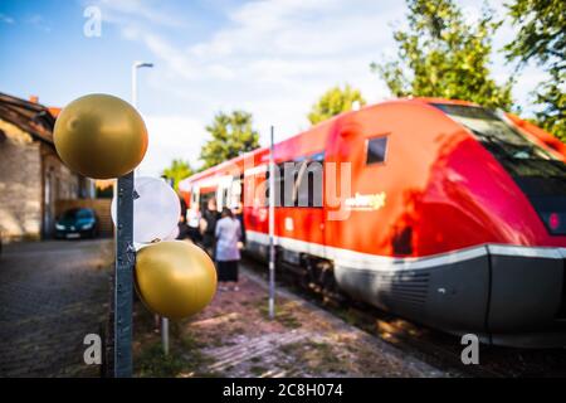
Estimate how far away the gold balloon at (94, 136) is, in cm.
138.4
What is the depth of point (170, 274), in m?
1.533
